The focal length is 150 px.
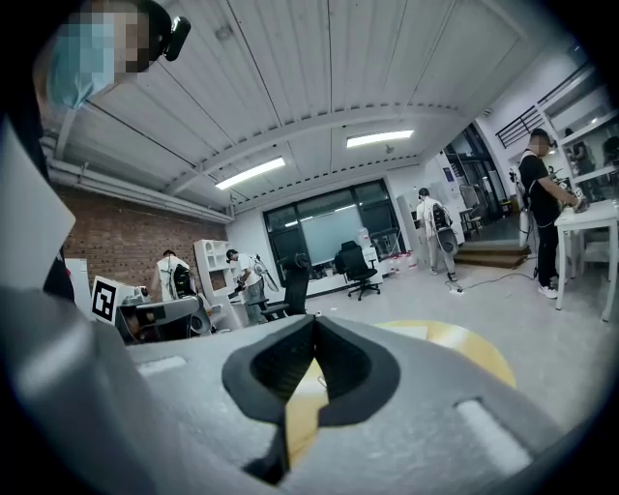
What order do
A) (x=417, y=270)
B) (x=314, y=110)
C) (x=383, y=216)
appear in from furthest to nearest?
(x=383, y=216) → (x=417, y=270) → (x=314, y=110)

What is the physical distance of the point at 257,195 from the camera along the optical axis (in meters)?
3.72

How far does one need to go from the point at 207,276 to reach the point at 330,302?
8.673 ft

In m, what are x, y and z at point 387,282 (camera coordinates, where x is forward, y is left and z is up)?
(3.065, -1.706, -0.912)

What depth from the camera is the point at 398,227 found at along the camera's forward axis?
147.24 inches

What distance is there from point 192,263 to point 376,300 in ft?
12.15

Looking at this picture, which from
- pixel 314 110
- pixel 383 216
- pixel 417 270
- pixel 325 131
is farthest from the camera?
pixel 383 216

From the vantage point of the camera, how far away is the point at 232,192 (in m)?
3.15

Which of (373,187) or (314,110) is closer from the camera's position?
(314,110)

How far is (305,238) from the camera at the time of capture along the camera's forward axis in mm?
4040

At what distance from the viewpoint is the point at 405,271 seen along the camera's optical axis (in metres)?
2.98

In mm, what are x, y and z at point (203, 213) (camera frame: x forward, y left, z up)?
(2704, 2345, 639)

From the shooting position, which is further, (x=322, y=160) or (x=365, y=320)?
(x=322, y=160)

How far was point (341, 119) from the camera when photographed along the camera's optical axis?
1720 mm

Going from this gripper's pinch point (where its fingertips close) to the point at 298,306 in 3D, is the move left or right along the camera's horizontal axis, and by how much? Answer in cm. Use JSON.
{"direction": "left", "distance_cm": 13.5}

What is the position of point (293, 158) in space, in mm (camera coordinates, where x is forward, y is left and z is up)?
(2645, 373, 1674)

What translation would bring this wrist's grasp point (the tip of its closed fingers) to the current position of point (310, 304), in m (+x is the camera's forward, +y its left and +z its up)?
(3.150, 0.027, -1.375)

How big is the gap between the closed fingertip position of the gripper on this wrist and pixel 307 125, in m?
2.40

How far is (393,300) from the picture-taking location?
2.18 meters

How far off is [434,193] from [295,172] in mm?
3660

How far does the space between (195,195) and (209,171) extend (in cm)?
117.2

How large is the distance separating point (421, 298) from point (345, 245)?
72.68 inches

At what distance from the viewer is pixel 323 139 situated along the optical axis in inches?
91.32

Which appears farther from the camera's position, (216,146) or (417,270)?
(417,270)

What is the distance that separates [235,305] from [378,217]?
4114mm

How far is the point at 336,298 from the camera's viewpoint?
10.305 ft

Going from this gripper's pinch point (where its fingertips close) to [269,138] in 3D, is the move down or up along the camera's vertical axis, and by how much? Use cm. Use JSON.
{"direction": "up", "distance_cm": 156.0}
